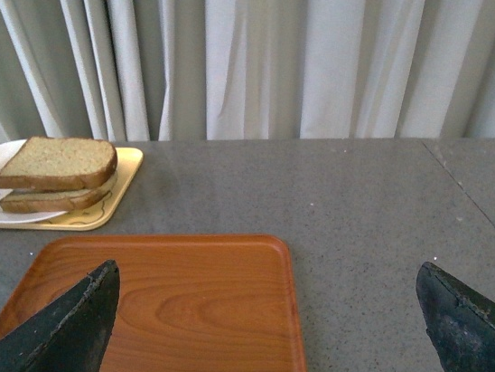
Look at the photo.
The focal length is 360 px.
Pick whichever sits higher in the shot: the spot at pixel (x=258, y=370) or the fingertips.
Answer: The fingertips.
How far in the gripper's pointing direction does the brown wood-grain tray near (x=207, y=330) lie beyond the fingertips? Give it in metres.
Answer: Roughly 0.161 m.
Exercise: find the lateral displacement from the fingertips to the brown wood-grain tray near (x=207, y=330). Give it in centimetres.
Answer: Left: 4.0 cm.
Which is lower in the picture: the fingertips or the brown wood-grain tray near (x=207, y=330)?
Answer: The brown wood-grain tray near (x=207, y=330).
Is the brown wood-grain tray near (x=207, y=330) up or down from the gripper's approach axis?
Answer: Down.
